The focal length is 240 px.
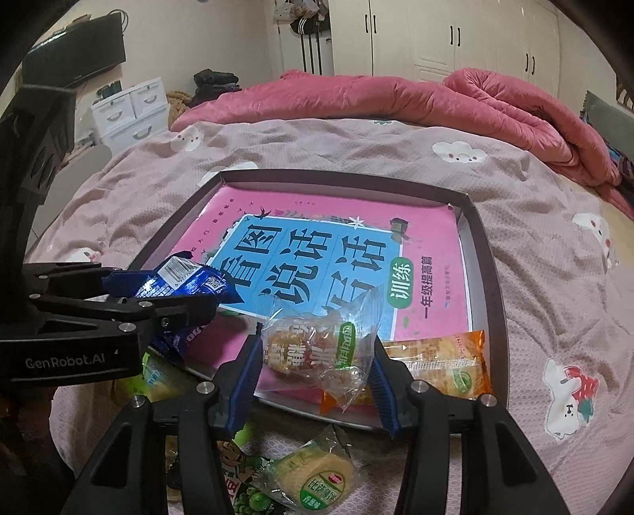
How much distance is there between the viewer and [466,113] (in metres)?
0.422

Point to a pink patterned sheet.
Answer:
(535, 237)

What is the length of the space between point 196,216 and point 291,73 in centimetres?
135.2

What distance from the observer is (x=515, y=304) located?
15.3 cm

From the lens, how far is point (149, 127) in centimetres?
101.4

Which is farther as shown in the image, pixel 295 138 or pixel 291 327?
pixel 295 138

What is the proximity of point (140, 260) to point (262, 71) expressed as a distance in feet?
10.806

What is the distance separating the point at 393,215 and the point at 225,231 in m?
0.175

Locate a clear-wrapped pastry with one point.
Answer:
(317,346)

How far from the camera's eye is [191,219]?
0.250 m

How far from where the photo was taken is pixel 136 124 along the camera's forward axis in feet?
3.056

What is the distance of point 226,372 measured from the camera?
0.277 ft

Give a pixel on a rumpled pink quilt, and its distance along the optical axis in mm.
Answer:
(435,98), 443 mm

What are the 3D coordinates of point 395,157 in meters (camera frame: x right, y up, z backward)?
(0.116, 0.172, -0.305)

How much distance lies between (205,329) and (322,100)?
604mm

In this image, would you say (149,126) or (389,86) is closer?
(389,86)

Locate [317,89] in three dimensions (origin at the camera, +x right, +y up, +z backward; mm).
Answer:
(10, 518, -524)

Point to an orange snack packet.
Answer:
(444, 367)

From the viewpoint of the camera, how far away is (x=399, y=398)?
0.071m

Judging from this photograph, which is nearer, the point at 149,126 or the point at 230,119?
the point at 230,119

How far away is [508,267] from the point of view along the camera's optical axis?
171 mm
